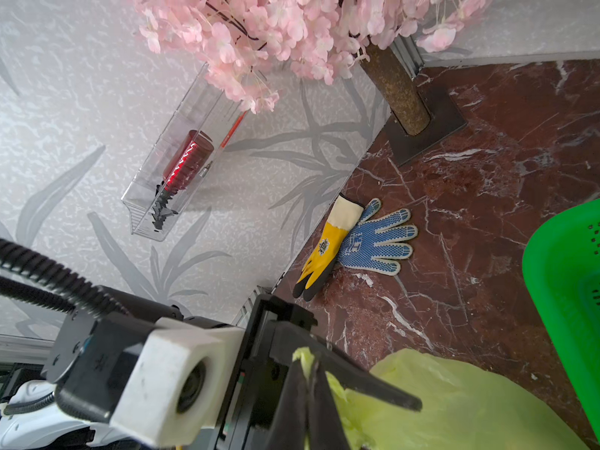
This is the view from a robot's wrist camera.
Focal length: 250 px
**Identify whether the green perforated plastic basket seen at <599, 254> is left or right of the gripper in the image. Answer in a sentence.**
To bring the tool in line with the green perforated plastic basket seen at <599, 254>, nudge it right.

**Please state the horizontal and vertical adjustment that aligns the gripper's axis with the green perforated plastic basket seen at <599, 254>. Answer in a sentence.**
To center the green perforated plastic basket seen at <599, 254> on the tool axis, the gripper moves 326 mm right and 63 mm down.

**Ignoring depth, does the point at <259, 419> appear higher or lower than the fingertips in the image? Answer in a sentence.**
In the image, the point at <259, 419> appears lower than the fingertips.

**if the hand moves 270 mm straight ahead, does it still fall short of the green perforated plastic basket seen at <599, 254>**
Nope

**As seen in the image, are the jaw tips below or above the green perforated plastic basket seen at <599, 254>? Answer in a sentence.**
In the image, the jaw tips are below the green perforated plastic basket seen at <599, 254>.

